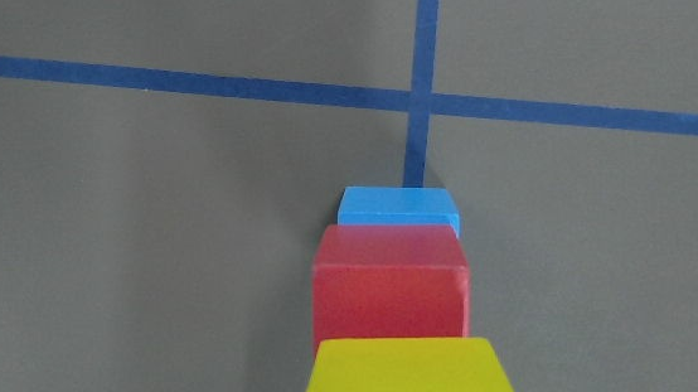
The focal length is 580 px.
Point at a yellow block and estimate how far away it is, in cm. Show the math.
Position in the image: (403, 385)
Edges: (309, 385), (509, 385)
Apparent size = 509 - 309 = 200 px
Physical size ≈ 5.2 cm
Distance = focal length × physical size / apparent size = 580 × 5.2 / 200 = 15.1 cm
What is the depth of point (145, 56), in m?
0.281
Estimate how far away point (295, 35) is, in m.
0.278
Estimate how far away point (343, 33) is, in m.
0.277
